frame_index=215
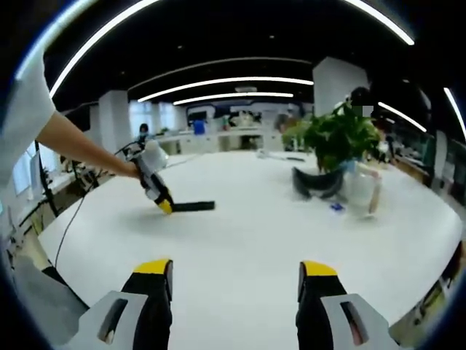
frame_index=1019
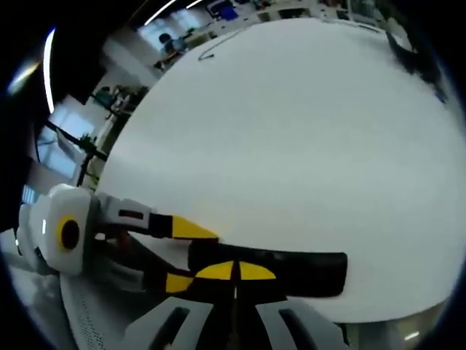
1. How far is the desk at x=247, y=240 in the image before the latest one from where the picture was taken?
0.315 metres
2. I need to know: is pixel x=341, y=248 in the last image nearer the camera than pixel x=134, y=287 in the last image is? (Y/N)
N
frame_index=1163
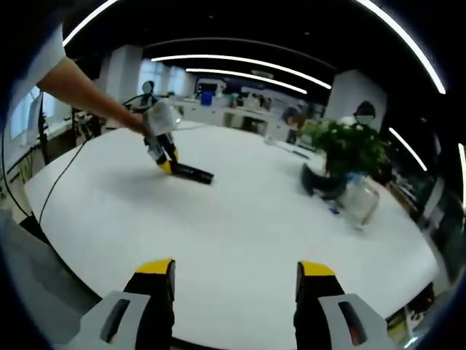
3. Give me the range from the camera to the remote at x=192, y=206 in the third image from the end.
0.435 metres
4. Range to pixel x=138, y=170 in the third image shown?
0.403 metres
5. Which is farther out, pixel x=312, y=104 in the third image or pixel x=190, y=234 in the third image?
pixel x=312, y=104 in the third image
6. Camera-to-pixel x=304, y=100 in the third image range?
3.297 metres
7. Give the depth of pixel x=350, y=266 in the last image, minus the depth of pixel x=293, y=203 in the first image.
-0.196 metres
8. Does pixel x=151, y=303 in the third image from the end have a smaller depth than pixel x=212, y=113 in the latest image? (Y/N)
Y
